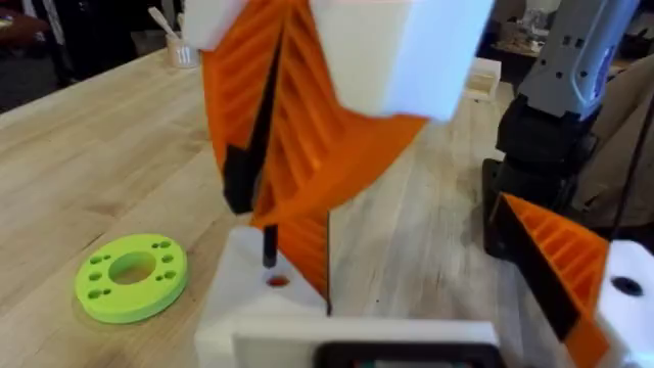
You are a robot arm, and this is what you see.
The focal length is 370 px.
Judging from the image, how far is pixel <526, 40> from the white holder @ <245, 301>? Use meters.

2.032 meters

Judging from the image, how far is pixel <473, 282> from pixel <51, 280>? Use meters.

0.393 meters

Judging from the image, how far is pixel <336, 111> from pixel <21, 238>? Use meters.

0.404 meters

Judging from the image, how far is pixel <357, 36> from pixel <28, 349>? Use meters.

0.339 meters

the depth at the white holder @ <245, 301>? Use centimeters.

11.9 centimeters

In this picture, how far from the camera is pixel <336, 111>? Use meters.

0.104 meters

